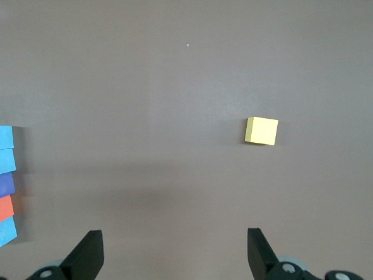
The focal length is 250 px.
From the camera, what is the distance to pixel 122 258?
67.1 cm

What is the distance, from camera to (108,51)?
0.64 meters

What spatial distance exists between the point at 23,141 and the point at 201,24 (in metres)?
0.56

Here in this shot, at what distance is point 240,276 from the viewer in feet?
2.21

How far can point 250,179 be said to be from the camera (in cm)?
65.5

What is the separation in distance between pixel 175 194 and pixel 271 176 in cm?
26.2

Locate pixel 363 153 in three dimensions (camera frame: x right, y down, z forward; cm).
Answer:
(47.8, 3.6, 64.7)

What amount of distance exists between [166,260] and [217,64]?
547 millimetres

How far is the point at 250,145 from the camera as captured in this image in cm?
64.9

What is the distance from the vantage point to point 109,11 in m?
0.63

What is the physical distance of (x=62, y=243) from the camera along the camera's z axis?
2.196ft

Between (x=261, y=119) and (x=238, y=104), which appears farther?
(x=238, y=104)

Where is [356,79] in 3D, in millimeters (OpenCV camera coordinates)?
(449, -161, 636)

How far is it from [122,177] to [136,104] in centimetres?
19.5

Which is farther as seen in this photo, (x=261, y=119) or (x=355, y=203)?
(x=355, y=203)

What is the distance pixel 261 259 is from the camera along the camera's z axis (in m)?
0.12
